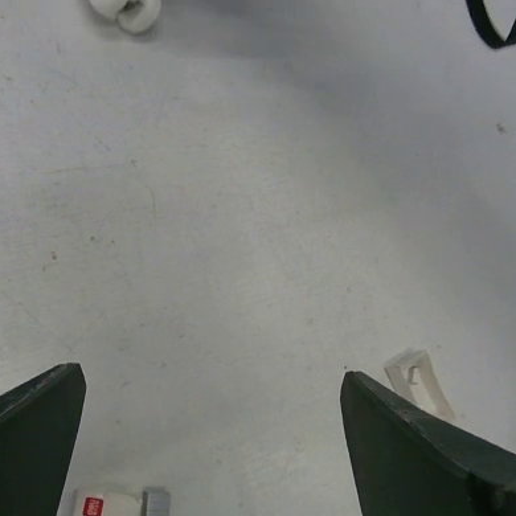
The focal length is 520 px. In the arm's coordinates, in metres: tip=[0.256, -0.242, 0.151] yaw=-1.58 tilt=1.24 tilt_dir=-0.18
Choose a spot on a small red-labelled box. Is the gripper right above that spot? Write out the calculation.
Small red-labelled box: at (93, 506)
Spot straight below the gripper: (97, 426)
Gap right in the image ≈ -0.003 m
Gap up in the image ≈ -0.038 m
Image right, in the arm's axes = (cos(yaw), sin(yaw)) = (cos(-1.58), sin(-1.58)) = (-0.009, -1.000)
Image up, in the arm's axes = (-sin(yaw), cos(yaw)) = (1.000, -0.009)
Move = gap right * image right + gap up * image up = -0.003 * (-0.009, -1.000) + (-0.038) * (1.000, -0.009) = (-0.038, 0.003) m
New position = tip + move = (0.256, -0.242) + (-0.038, 0.003) = (0.218, -0.239) m
Length of the move = sqrt((-0.038)^2 + 0.003^2) = 0.038 m
Lined up (within 0.02 m)? 0.038 >= 0.02, so no
